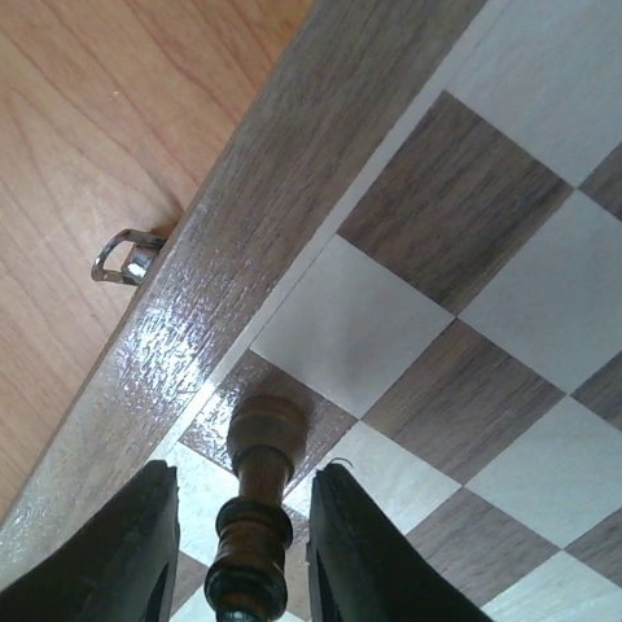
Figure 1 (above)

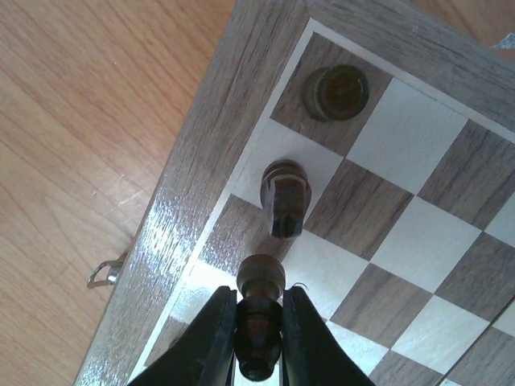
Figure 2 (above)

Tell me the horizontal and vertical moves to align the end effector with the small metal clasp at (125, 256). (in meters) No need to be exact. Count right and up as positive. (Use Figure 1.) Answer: [-0.03, +0.03]
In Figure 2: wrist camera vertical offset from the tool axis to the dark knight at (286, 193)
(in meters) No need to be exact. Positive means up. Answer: +0.04
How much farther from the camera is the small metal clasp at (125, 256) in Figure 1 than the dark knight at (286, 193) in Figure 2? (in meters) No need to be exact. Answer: 0.04
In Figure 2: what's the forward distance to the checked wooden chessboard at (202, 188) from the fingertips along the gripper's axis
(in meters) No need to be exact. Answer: 0.03
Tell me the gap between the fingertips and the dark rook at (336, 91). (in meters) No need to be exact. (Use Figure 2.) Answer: 0.06
